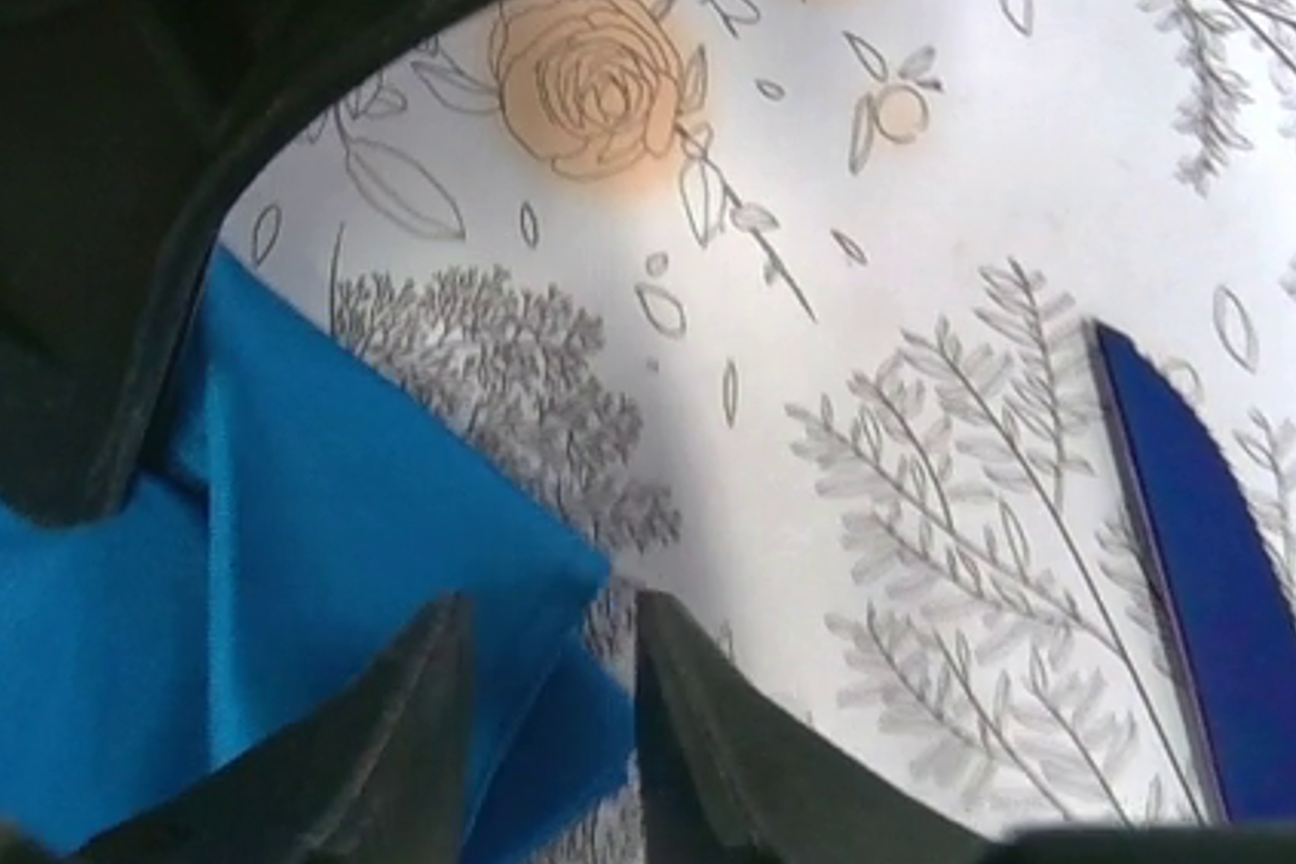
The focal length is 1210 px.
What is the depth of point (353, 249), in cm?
17.0
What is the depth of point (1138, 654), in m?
0.17
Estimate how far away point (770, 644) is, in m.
0.17
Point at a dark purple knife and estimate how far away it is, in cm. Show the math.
Pixel: (1220, 608)
Endpoints: (1157, 592), (1272, 557)
Size in pixels = √((1272 - 1157)² + (592 - 557)²) = 120 px
True size ≈ 1.7 cm
Distance from the camera = focal length × true size / size in pixels = 1210 × 1.7 / 120 = 17.1 cm
